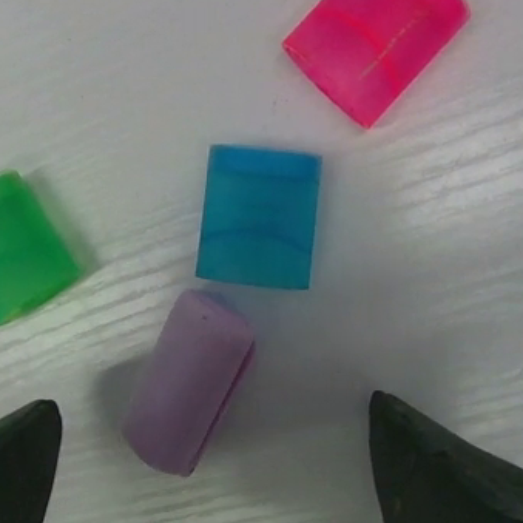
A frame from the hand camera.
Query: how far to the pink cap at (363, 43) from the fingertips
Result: 0.089 meters
